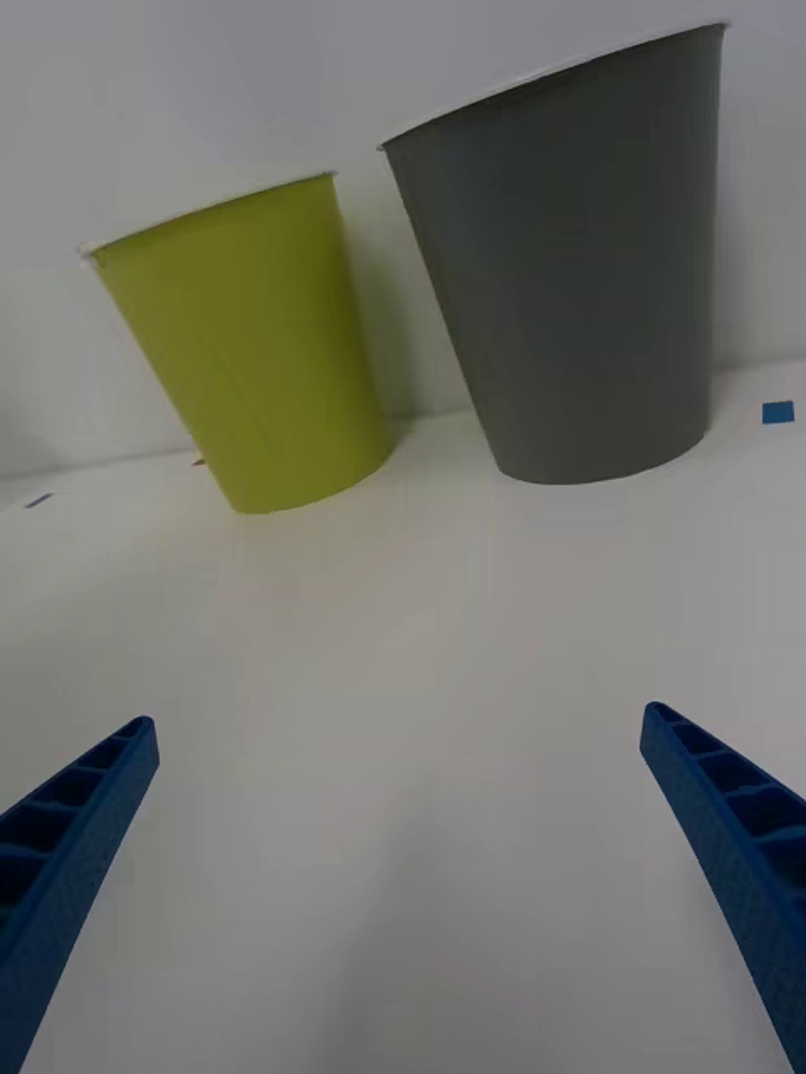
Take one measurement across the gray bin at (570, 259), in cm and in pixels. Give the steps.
Actual size: about 23.3 cm
Edges: (549, 74), (680, 451)
Apparent size = sqrt((680 - 549)^2 + (451 - 74)^2) = 399 px
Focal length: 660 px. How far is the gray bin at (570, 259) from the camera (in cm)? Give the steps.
Depth = focal length * actual size / apparent size = 660 * 23.3 / 399 = 38.5 cm
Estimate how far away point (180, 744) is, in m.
0.322
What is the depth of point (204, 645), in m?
0.398
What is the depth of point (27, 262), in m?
0.750
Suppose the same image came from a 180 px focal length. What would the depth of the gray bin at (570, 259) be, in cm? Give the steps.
Depth = focal length * actual size / apparent size = 180 * 23.3 / 399 = 10.5 cm
